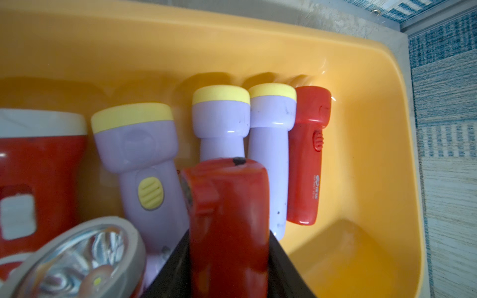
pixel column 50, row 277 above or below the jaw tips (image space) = Below
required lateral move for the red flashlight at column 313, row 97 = Right
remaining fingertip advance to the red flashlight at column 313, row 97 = 88 mm
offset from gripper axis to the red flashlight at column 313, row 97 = 73 mm right; 56 mm up
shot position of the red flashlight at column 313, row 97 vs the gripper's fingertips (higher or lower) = Higher
